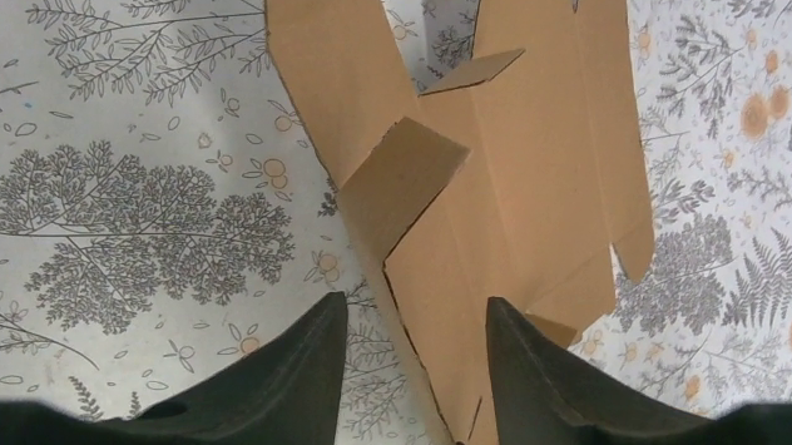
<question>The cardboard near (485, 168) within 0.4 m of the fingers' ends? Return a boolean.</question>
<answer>true</answer>
